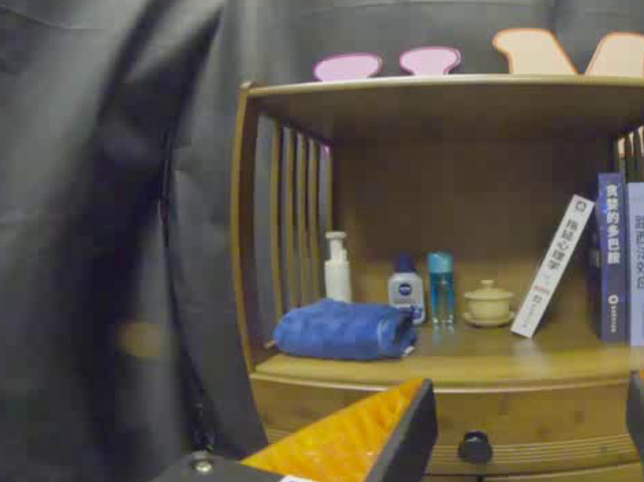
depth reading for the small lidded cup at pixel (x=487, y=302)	673 millimetres
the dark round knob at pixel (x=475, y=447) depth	430 millimetres
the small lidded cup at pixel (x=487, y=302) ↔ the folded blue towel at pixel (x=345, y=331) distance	258 millimetres
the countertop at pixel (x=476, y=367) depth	494 millimetres
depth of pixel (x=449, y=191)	792 millimetres
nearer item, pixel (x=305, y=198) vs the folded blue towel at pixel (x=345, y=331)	the folded blue towel at pixel (x=345, y=331)
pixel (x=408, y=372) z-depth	513 millimetres
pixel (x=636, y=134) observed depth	541 millimetres
